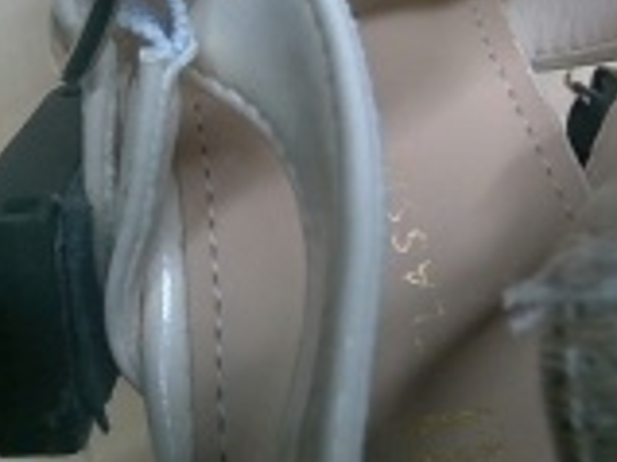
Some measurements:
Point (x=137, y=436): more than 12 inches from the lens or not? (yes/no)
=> no
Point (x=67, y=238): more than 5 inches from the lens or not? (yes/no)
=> no
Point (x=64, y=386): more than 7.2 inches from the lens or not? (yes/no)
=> no
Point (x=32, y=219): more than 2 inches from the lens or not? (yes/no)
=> yes
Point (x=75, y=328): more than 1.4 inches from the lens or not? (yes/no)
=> yes
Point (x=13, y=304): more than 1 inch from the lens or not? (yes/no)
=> yes
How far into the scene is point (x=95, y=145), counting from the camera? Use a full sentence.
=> Point (x=95, y=145) lies at roughly 3.4 inches from the camera.
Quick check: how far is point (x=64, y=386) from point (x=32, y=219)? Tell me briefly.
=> Straight-line distance, point (x=64, y=386) to point (x=32, y=219): 0.7 inches.
